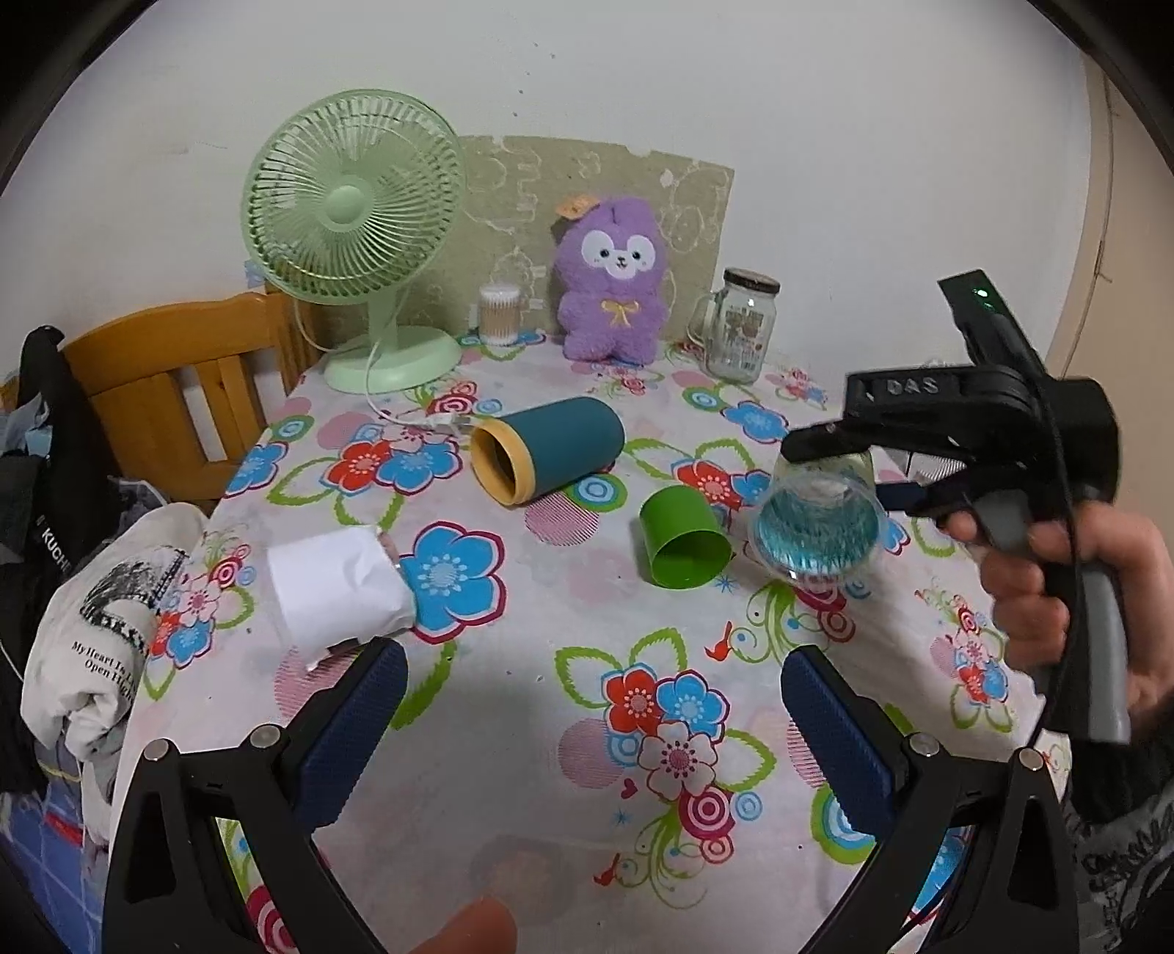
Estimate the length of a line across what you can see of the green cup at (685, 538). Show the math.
True size ≈ 6.8 cm
Edge pixels: (672, 486), (697, 585)
Apparent size = √((697 - 672)² + (585 - 486)²) = 102 px
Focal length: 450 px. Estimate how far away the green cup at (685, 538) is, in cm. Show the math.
Depth = focal length × true size / apparent size = 450 × 6.8 / 102 = 30.0 cm
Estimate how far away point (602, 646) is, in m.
0.25
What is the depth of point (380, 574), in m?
0.20
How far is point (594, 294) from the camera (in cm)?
49.2
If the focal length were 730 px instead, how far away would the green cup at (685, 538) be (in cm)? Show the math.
Depth = focal length × true size / apparent size = 730 × 6.8 / 102 = 48.7 cm
